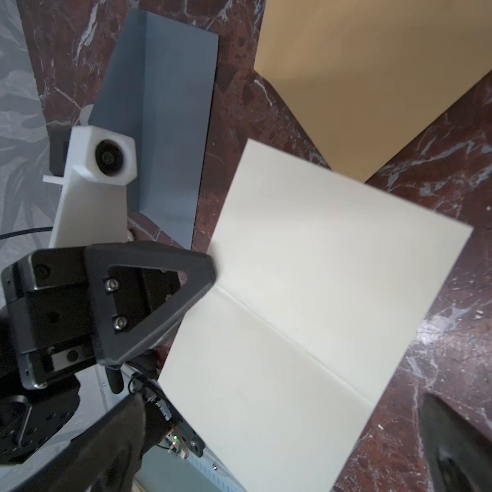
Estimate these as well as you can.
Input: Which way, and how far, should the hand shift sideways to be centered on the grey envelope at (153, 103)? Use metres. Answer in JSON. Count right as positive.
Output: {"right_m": -0.149}
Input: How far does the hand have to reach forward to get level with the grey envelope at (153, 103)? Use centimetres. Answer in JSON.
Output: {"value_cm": 29.3}
